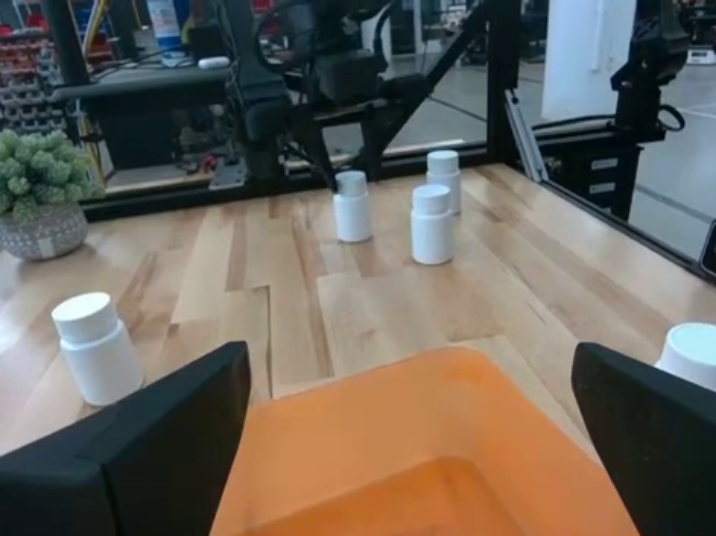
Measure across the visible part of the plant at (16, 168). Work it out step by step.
Physical size: about 10.1 cm
Endpoints: (4, 130), (32, 218)
Size in the image = sqrt((32 - 4)^2 + (218 - 130)^2) = 92 px
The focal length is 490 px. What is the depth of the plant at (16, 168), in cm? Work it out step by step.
Distance from the camera = focal length * physical size / size in the image = 490 * 10.1 / 92 = 53.8 cm
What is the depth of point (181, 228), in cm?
63.5
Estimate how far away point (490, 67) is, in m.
0.709
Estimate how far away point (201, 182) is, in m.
0.737
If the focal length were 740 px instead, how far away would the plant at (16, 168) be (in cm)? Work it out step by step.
Distance from the camera = focal length * physical size / size in the image = 740 * 10.1 / 92 = 81.2 cm
